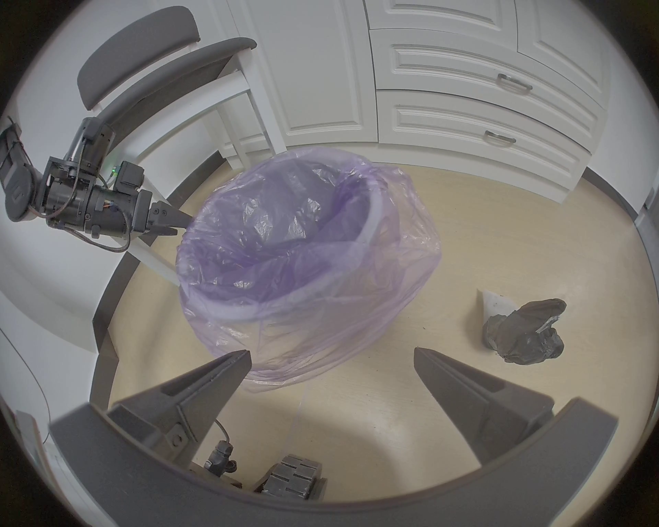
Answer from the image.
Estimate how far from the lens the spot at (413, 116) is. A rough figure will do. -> Close to 0.41 m.
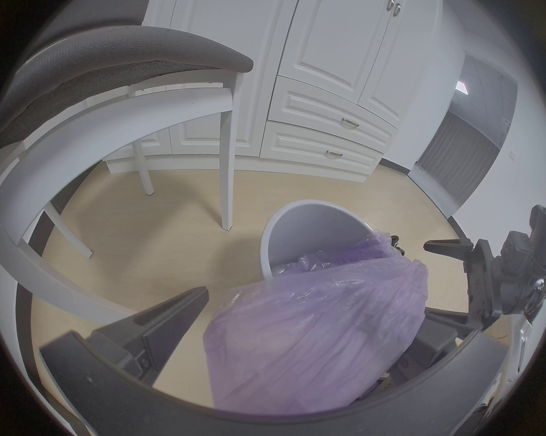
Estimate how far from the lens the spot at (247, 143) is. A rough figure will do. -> Close to 0.61 m.
